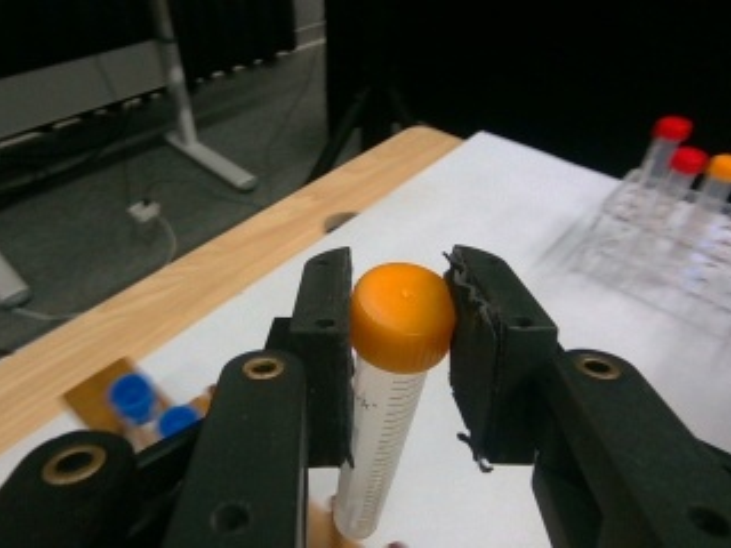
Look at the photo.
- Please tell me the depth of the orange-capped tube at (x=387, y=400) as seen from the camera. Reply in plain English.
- I'd say 10 cm.
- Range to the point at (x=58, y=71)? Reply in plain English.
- 141 cm or so.
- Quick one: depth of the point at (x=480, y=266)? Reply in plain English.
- 9 cm, roughly.
